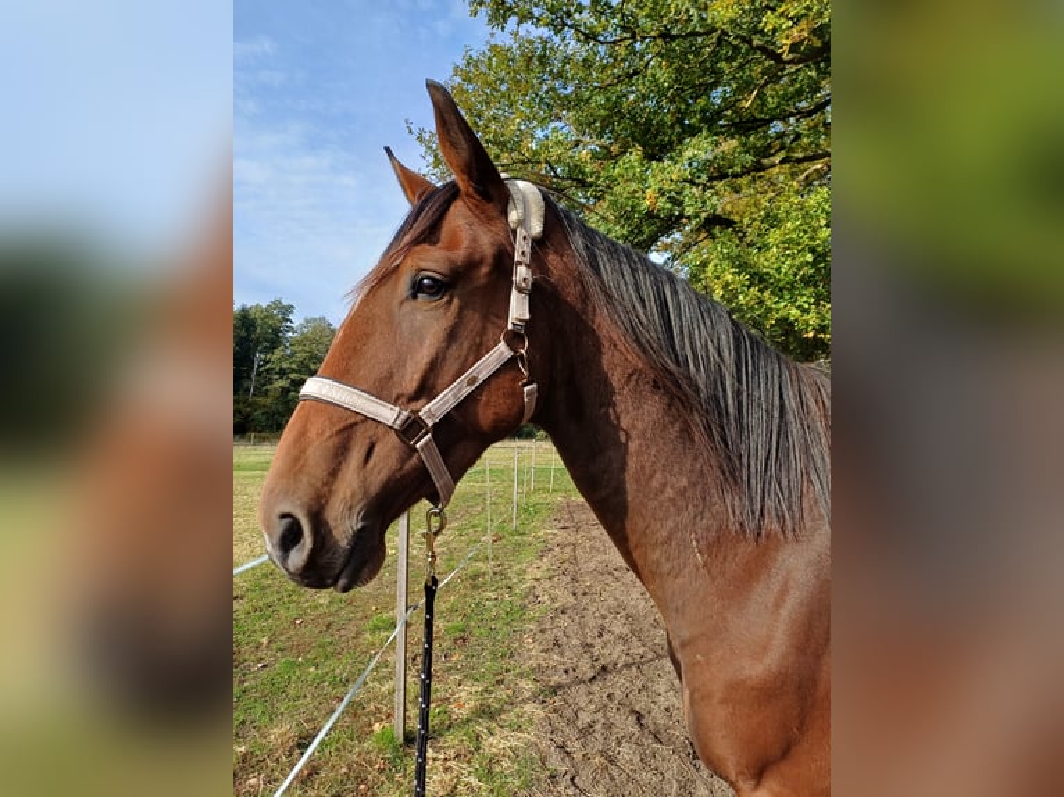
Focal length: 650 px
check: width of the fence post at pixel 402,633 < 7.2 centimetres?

Yep.

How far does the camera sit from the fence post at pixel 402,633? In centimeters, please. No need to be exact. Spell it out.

Three hundred six centimetres.

